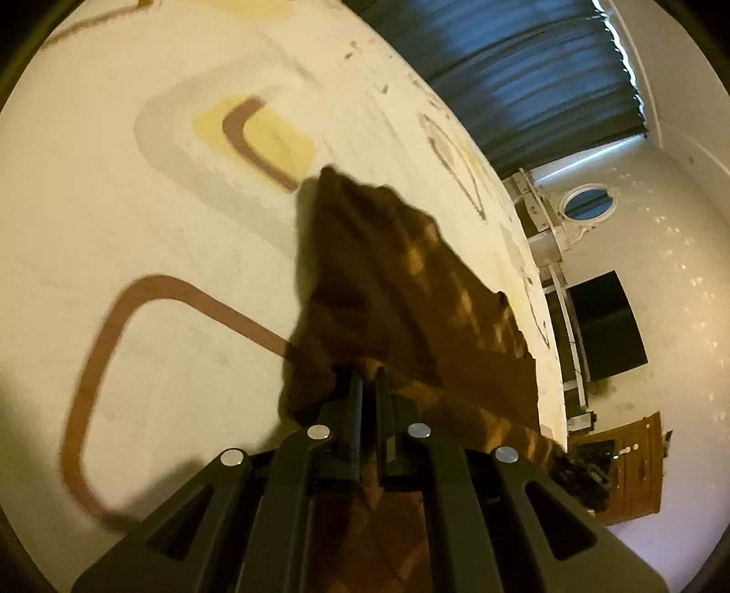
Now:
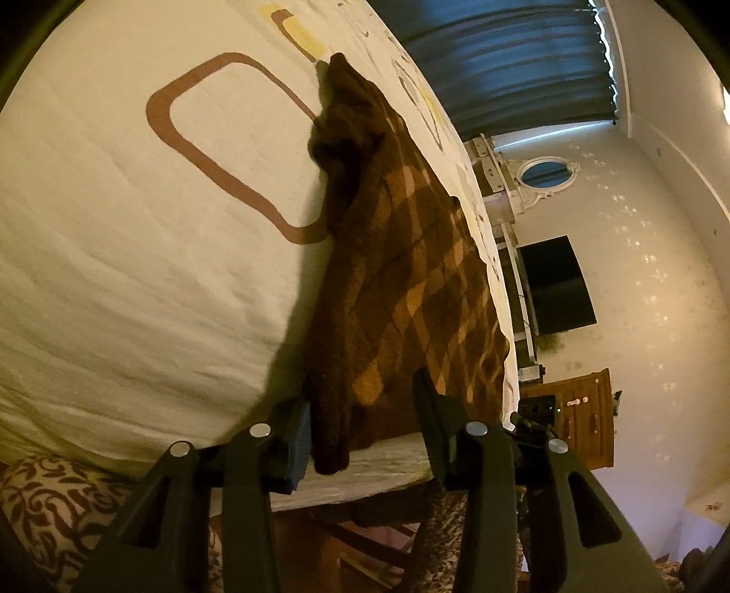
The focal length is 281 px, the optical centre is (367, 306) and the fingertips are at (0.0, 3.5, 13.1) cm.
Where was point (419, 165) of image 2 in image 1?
[457, 291]
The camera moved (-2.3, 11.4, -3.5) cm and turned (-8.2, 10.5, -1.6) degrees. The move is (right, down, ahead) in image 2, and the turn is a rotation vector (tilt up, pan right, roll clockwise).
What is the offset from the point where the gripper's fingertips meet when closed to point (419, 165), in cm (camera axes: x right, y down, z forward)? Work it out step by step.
Same point in image 1: (457, 291)
Lens distortion: too large to triangulate
Depth ≈ 29.2 cm
Right of the camera ≈ 6.0 cm
Down from the camera ≈ -16.3 cm
From the fingertips = (right, down, depth) − fingertips = (6.0, -16.3, 29.2) − (0.0, 3.5, 13.1) = (6.0, -19.8, 16.1) cm
Is that point where the fingertips would close? no
